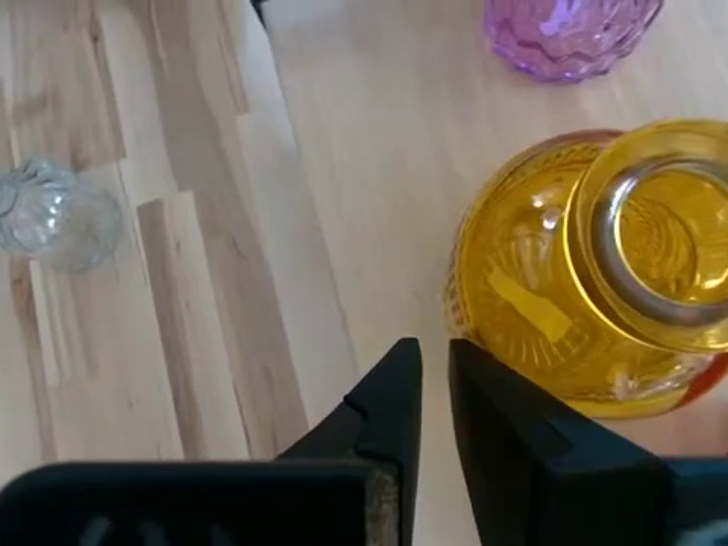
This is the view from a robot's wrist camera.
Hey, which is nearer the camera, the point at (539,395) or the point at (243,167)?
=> That's the point at (539,395).
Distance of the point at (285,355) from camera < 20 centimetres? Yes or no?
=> No.
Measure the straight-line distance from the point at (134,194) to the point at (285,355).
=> Roughly 16.9 centimetres in a straight line.
